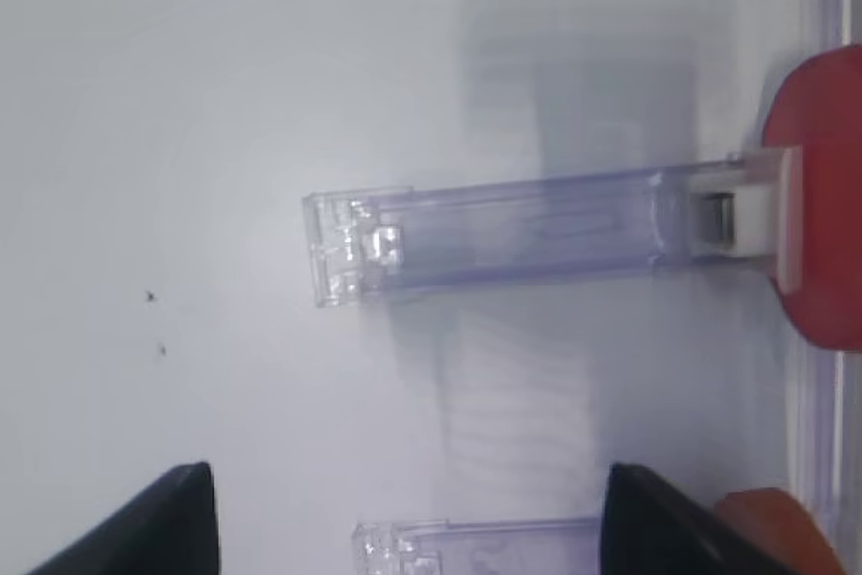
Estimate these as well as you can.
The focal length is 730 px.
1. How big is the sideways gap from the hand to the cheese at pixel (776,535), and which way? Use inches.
4in right.
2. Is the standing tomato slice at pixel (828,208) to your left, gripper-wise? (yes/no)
No.
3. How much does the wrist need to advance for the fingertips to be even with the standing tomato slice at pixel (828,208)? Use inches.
3in.
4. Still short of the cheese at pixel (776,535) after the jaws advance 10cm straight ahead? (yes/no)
No.
